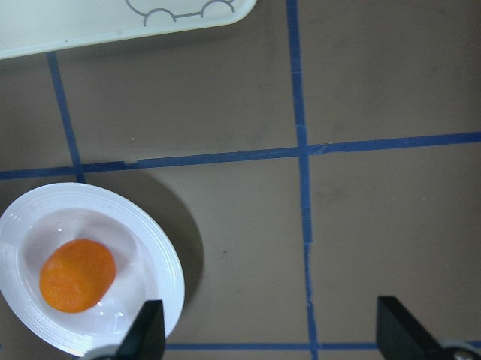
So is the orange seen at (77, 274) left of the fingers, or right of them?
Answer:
left
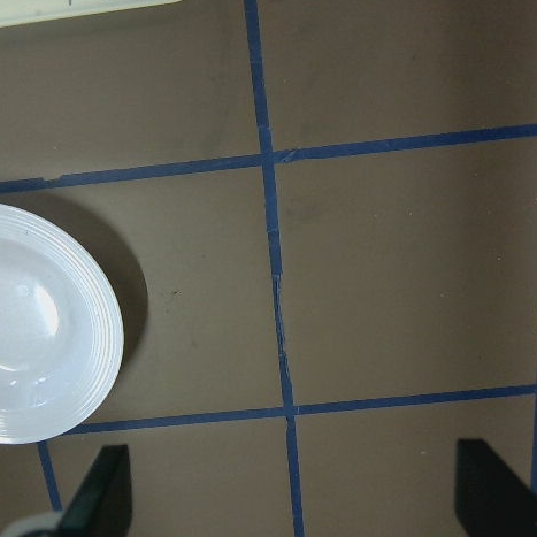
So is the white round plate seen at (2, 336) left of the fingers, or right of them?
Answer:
left
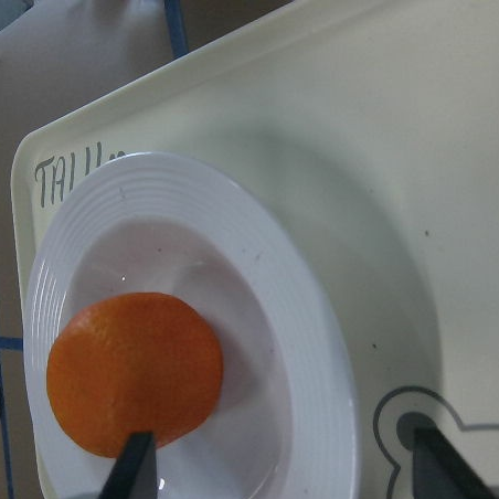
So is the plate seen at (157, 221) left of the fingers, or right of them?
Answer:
left
